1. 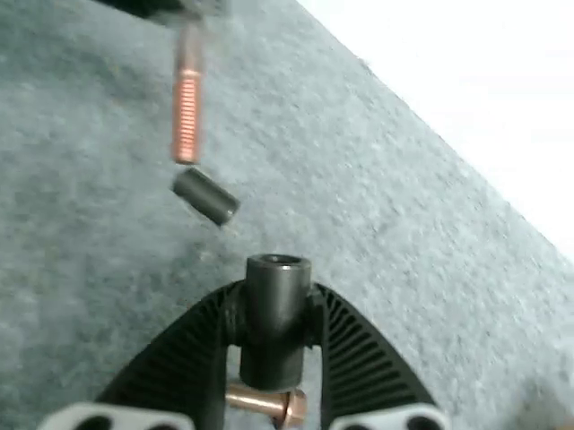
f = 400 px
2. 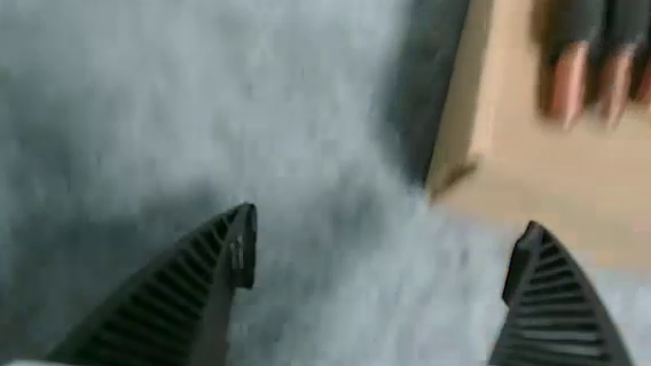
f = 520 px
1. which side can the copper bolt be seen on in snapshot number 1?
left
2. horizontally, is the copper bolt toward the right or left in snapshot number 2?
right
